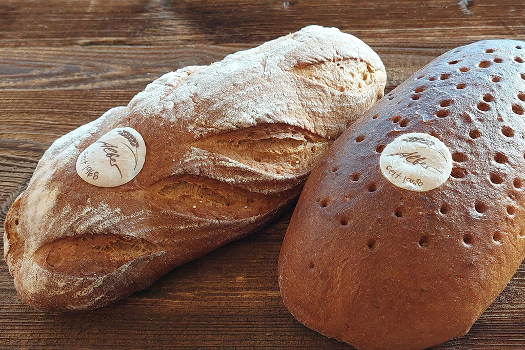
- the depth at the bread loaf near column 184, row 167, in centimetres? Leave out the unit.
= 42.1
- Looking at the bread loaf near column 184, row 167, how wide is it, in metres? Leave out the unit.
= 0.114
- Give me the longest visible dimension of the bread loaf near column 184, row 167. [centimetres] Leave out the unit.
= 28.0
